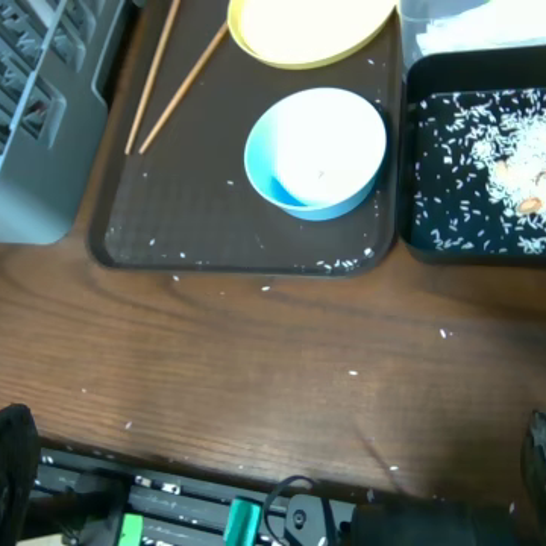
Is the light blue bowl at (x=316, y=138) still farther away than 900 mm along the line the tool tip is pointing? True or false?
False
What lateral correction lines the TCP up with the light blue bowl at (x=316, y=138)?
Right: 1.5 in
